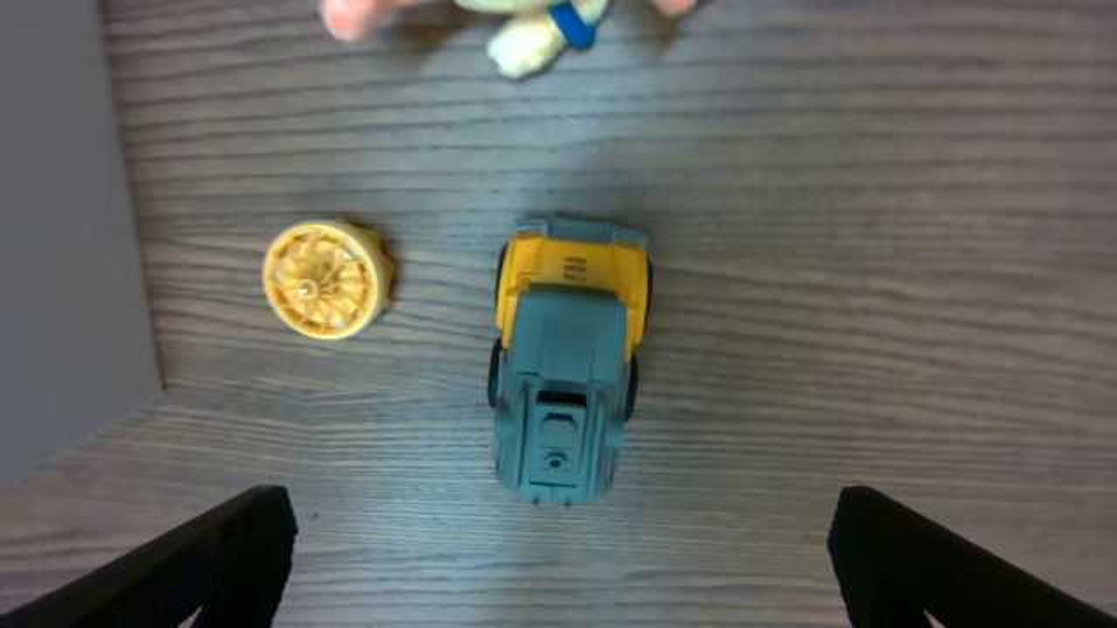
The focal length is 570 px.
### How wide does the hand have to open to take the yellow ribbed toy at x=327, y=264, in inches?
2.1 inches

